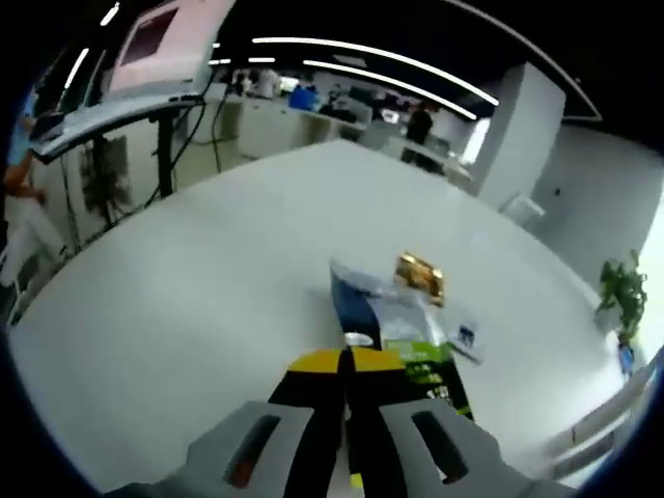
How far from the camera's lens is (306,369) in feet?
0.288

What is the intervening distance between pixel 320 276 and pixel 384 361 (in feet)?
0.389

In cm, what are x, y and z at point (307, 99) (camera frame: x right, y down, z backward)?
(-32.9, -166.4, -204.3)

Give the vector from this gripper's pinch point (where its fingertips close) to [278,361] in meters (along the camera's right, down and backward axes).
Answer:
(-0.036, 0.024, -0.004)

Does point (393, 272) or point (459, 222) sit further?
point (459, 222)

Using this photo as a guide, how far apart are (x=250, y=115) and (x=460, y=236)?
2605 millimetres

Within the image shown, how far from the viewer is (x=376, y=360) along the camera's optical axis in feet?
0.310

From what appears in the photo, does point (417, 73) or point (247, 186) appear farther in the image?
point (417, 73)

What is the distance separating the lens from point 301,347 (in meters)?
0.142

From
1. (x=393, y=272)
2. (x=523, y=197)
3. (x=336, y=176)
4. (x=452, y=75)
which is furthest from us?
(x=452, y=75)

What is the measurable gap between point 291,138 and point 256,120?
515mm

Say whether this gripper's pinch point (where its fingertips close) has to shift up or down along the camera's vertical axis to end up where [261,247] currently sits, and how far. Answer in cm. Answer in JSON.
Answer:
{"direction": "up", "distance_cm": 5.1}

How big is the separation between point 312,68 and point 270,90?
1.665m

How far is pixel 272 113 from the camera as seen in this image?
202.2 centimetres

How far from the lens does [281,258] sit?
207 millimetres

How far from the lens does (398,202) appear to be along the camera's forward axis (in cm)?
42.7

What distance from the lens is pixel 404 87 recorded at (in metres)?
3.731

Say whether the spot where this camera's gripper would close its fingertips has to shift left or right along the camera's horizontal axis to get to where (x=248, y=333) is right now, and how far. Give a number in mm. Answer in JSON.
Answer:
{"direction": "left", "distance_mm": 59}

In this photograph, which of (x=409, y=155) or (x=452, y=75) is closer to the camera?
(x=409, y=155)

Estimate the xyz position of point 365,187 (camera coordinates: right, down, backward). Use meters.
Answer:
(0.059, -0.127, -0.445)

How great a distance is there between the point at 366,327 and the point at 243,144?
9.126ft

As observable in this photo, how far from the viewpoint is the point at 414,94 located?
374.3 cm

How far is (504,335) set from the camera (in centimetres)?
19.8

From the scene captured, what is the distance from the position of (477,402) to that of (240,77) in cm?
503.6

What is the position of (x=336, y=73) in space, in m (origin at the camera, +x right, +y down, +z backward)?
(-0.011, -4.051, -3.929)

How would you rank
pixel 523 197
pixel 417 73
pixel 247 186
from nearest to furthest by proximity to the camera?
pixel 247 186, pixel 523 197, pixel 417 73

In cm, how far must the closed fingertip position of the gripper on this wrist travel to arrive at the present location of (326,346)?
3.0
